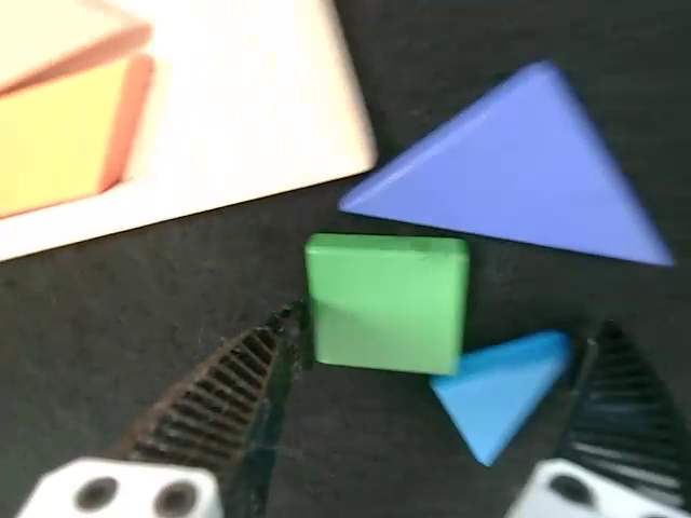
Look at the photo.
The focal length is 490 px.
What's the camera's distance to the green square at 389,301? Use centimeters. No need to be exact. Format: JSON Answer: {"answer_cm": 12}
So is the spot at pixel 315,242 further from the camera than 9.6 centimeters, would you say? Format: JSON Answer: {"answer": true}
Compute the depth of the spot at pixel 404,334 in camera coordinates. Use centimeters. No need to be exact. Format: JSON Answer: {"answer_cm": 13}
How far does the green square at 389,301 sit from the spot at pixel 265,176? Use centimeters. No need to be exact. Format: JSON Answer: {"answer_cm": 4}
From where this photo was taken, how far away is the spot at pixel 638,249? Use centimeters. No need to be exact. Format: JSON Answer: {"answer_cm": 11}
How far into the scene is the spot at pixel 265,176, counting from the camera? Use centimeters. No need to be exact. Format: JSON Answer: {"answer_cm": 12}
